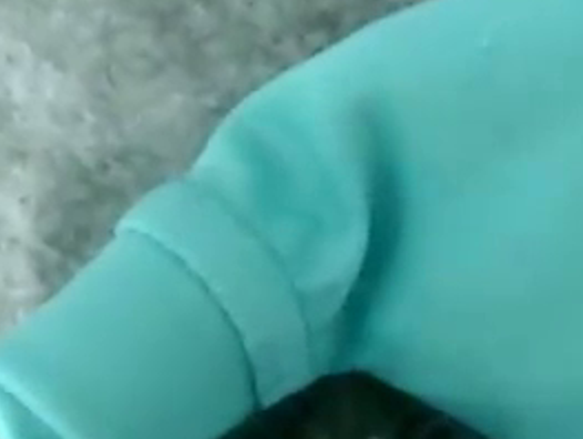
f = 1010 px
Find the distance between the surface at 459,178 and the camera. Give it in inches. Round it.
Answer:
5 in
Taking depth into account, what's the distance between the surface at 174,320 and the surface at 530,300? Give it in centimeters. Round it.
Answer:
5 cm
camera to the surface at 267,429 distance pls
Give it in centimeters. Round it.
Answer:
12 cm
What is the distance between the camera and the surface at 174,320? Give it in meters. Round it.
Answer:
0.12 m
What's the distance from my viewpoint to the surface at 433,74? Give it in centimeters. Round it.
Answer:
13 cm
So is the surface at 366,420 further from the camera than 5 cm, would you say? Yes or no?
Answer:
Yes
